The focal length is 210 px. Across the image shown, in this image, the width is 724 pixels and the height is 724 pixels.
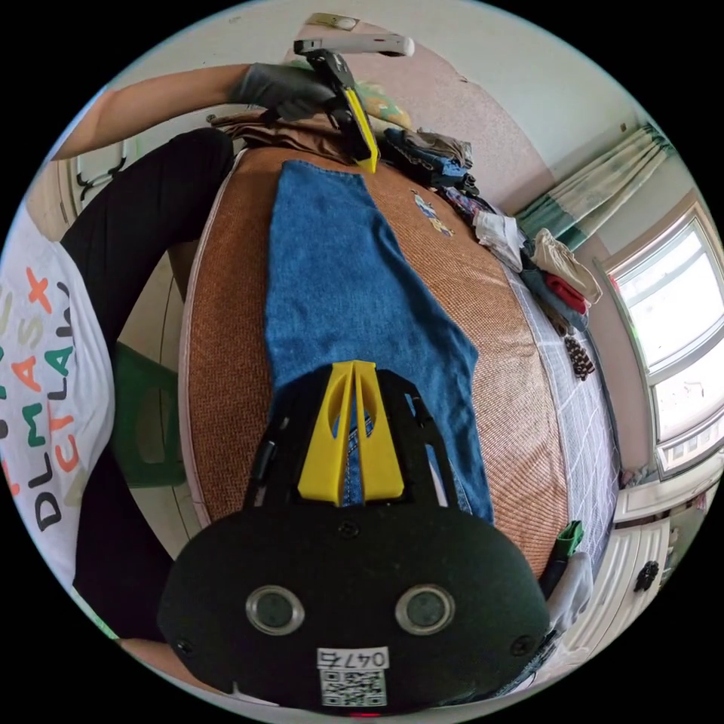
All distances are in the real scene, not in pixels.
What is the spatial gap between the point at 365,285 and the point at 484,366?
1.088 ft

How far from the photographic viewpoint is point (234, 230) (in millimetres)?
293

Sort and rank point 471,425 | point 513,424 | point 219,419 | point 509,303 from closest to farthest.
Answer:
point 219,419 → point 471,425 → point 513,424 → point 509,303

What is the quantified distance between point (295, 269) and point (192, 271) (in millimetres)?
175

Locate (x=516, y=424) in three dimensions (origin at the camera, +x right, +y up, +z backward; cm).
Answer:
(39.5, -14.6, -45.5)

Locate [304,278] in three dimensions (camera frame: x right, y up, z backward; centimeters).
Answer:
(-9.2, 13.6, -30.0)

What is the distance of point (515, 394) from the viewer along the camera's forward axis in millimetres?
488

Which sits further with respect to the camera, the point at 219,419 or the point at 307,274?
the point at 307,274

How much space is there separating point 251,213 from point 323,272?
0.215 m

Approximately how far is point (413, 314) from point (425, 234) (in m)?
0.340

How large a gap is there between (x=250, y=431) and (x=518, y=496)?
60.1cm

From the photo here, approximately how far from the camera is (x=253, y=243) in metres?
0.298

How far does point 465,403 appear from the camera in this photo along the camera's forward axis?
0.348 metres

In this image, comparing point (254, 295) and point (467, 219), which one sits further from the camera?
point (467, 219)

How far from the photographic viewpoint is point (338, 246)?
1.139ft

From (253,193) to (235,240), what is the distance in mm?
167

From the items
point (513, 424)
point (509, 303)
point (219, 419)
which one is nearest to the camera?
point (219, 419)

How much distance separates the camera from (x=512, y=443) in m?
0.425

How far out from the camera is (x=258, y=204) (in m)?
0.325

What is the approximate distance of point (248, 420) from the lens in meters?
0.230

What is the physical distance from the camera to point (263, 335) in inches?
10.44

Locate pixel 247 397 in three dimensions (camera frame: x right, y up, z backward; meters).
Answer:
(-0.144, -0.037, -0.237)

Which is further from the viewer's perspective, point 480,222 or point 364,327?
point 480,222
